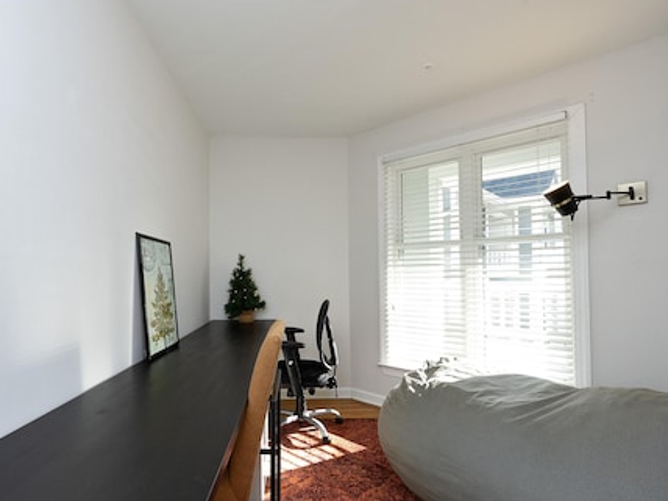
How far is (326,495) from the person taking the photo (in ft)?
7.21

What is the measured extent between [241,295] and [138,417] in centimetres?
257

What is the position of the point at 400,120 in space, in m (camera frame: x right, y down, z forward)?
(0.57, -1.17, 3.81)

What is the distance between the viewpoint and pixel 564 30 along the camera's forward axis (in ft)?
8.29

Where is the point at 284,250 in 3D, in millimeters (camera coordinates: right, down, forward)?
(-517, 5, 4016)

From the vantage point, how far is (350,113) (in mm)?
3565

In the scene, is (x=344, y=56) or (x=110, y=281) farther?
(x=344, y=56)

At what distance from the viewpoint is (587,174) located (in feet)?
9.65

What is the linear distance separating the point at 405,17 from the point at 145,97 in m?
1.45

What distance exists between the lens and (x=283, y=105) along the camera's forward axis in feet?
10.9

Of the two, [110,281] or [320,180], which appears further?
[320,180]

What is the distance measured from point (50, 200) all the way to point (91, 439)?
2.42 ft

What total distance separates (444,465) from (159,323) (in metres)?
1.58

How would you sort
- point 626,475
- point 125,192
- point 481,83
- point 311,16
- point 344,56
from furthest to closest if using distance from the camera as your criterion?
point 481,83 > point 344,56 > point 311,16 > point 125,192 > point 626,475

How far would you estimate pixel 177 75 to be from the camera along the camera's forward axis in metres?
2.65

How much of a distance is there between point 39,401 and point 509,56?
122 inches

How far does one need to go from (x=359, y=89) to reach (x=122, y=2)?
1.74 m

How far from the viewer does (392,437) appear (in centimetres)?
230

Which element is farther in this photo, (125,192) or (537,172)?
(537,172)

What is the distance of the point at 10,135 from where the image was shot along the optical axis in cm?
101

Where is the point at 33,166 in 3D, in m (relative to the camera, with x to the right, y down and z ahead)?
(-0.89, -0.25, 1.11)

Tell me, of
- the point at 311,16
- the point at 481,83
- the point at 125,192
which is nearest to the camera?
the point at 125,192

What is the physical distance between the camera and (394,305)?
12.6 ft
